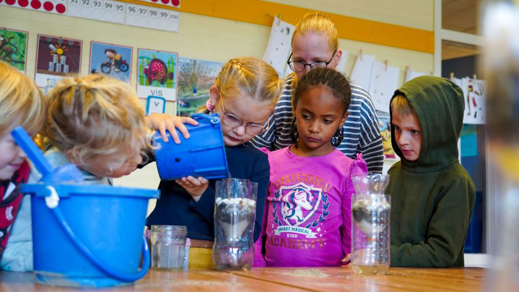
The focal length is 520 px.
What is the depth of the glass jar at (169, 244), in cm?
110.5
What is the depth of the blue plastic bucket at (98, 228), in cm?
75.4
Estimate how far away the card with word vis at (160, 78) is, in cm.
316.4
